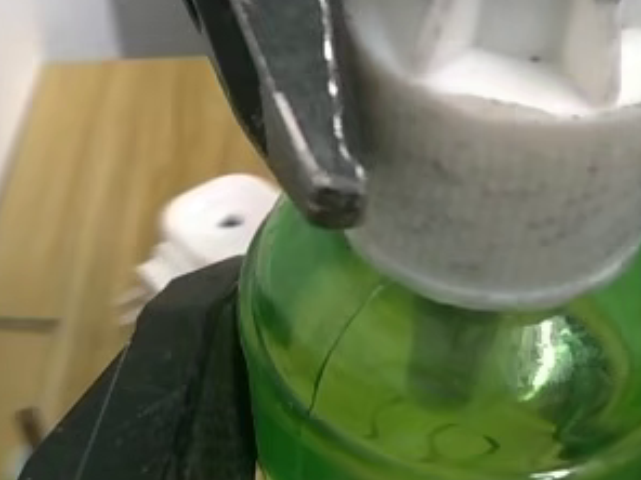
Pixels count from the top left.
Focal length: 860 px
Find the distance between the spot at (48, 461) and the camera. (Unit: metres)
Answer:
0.065
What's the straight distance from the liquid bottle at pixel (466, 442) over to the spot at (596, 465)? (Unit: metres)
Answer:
0.011
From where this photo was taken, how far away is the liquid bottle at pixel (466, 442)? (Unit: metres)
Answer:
0.065
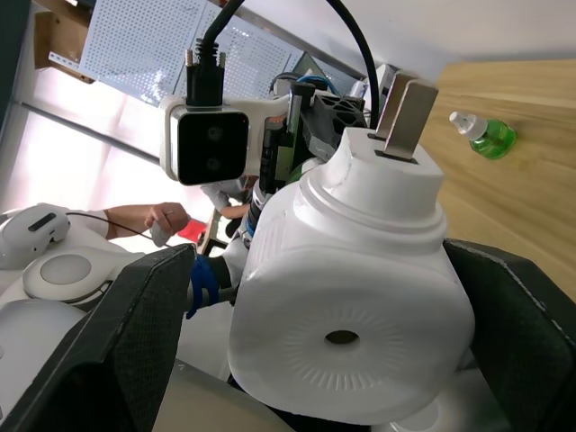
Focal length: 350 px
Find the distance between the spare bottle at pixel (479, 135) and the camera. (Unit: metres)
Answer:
0.422
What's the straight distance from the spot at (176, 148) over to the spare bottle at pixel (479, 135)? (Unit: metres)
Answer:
0.377
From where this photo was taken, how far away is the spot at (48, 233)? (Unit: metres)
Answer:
0.354
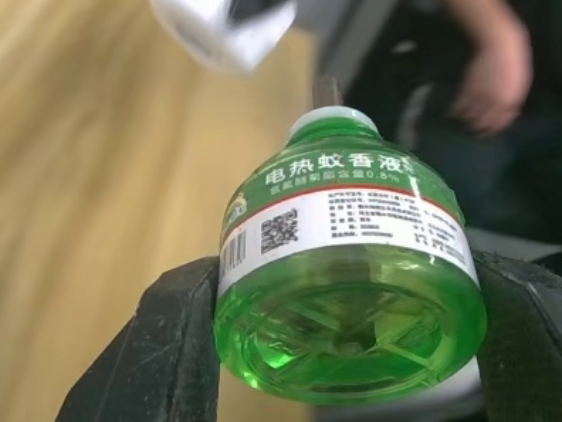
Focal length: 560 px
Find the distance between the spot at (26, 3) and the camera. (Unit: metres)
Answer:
0.457
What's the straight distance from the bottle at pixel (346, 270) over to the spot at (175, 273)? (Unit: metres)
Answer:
0.029
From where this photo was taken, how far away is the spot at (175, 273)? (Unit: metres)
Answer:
0.088
